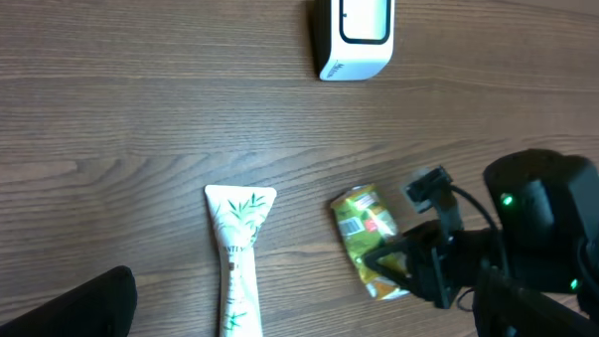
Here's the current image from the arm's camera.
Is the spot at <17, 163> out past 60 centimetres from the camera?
no
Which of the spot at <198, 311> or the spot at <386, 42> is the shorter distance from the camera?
spot at <198, 311>
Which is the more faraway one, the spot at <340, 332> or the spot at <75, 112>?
spot at <340, 332>
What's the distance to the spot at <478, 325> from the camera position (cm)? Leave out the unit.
8.8
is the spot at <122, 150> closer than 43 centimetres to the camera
yes
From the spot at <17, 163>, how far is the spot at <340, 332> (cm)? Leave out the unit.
39.4
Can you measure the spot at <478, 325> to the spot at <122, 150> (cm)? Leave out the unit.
35.0
